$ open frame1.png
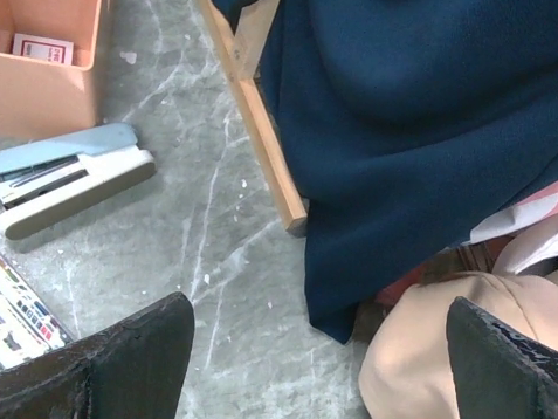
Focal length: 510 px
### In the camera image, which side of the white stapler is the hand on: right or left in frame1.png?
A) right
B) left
A)

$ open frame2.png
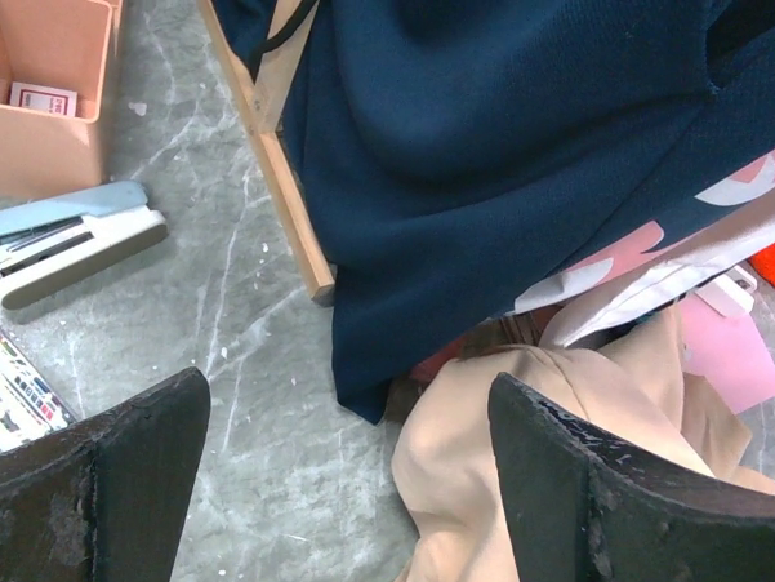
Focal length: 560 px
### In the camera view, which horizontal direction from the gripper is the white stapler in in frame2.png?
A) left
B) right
A)

